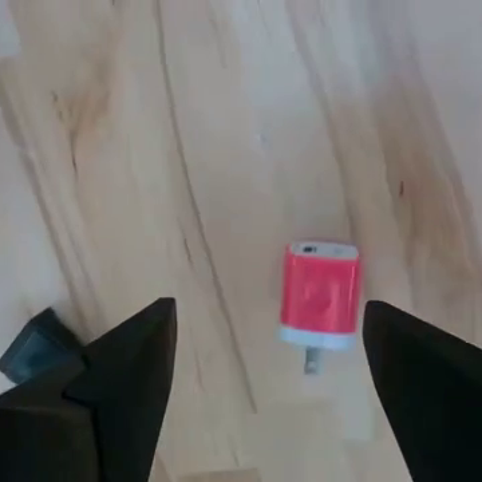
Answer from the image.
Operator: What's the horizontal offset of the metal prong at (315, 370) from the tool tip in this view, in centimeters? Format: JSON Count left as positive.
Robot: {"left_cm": -2.7}
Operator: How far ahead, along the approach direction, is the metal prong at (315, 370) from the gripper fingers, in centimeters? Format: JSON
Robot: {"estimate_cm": 6.4}
